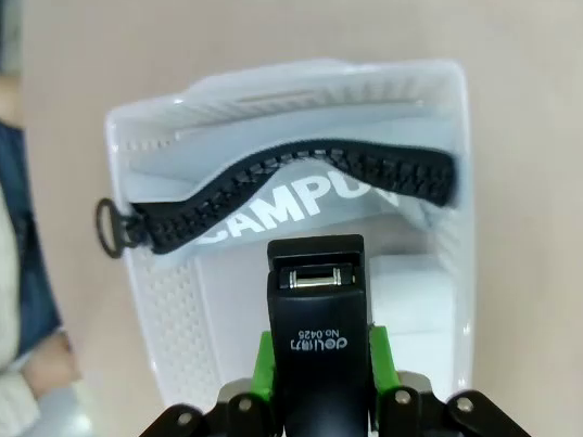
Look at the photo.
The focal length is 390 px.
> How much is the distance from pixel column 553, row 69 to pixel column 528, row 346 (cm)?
Approx. 22.3 centimeters
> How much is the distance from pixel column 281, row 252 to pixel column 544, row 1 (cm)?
Approx. 29.0 centimeters
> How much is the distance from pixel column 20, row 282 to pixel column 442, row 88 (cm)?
Approx. 49.7 centimeters
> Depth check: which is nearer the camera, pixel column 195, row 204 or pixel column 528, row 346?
Pixel column 195, row 204
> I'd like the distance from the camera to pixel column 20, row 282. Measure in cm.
Approx. 40.9 centimeters
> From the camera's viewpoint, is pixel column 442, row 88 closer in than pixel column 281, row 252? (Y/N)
N
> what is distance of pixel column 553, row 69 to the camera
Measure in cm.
Approx. 23.7 centimeters
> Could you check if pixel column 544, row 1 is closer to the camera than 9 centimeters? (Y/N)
N
